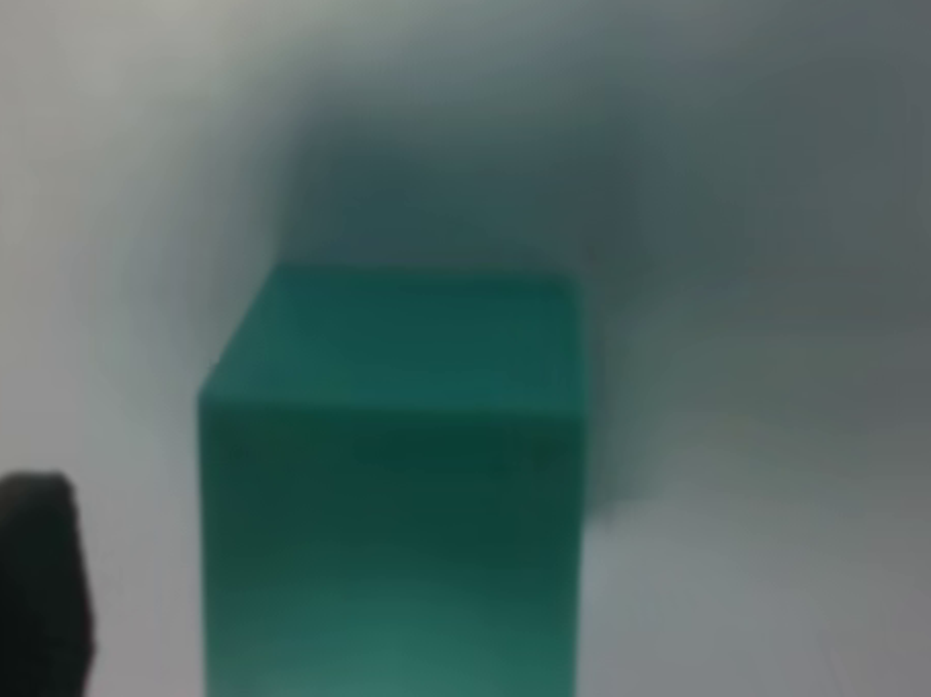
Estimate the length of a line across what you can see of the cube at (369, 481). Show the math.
Physical size ≈ 4.0 cm
Endpoints: (201, 481), (583, 481)
Size in the image = 583 − 201 = 382 px
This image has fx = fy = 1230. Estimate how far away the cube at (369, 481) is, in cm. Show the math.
Distance from the camera = focal length × physical size / size in the image = 1230 × 4.0 / 382 = 12.9 cm
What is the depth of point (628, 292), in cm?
16.4
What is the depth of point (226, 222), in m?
0.165
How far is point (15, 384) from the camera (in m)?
0.173
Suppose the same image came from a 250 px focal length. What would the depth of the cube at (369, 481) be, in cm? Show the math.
Distance from the camera = focal length × physical size / size in the image = 250 × 4.0 / 382 = 2.6 cm
